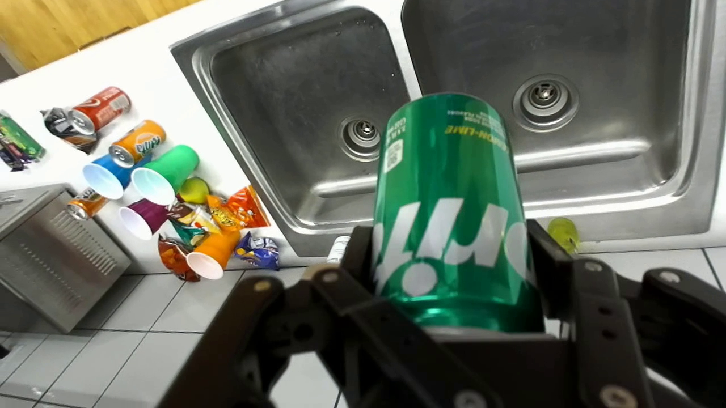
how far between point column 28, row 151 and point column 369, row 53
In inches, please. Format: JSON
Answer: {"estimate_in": 36.9}
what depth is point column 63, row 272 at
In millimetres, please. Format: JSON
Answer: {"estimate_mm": 1189}
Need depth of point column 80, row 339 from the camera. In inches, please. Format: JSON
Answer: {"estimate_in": 46.3}
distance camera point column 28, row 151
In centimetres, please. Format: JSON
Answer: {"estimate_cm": 107.3}
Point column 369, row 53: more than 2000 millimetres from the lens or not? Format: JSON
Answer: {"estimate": false}
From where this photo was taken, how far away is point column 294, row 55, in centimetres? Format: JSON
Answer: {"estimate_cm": 82.4}
